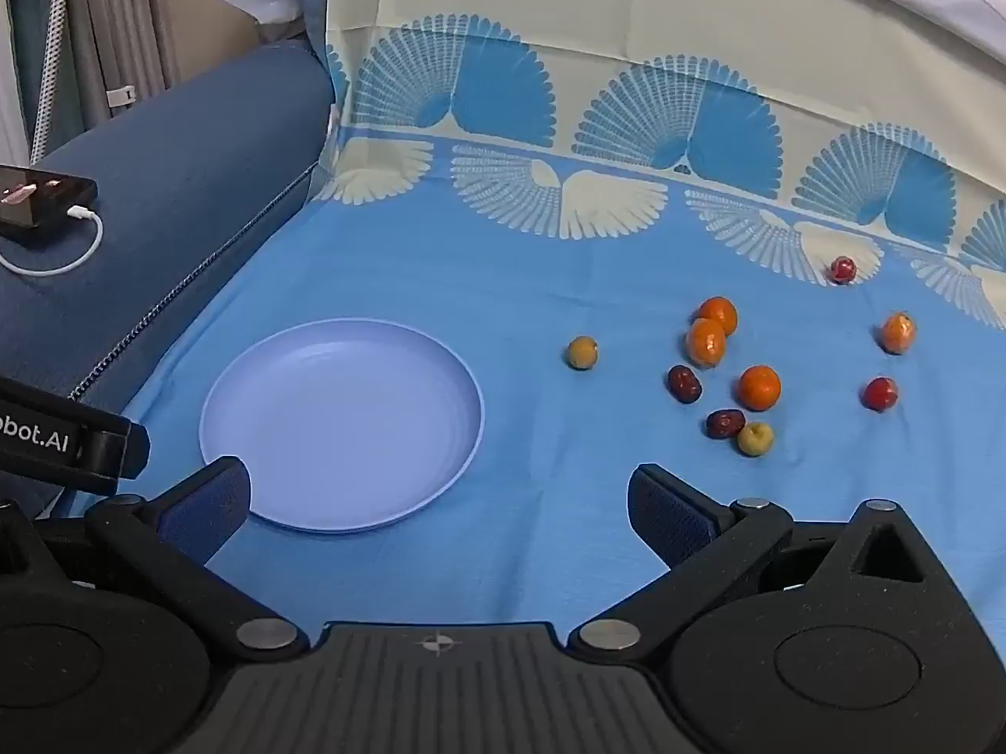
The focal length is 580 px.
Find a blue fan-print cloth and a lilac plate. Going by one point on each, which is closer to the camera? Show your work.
Blue fan-print cloth: at (532, 535), depth: about 34.3 cm
Lilac plate: at (351, 423), depth: about 41.5 cm
Depths: 34.3 < 41.5
Closer to the camera: blue fan-print cloth
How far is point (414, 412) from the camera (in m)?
0.422
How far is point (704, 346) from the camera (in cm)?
45.3
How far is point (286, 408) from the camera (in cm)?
42.1
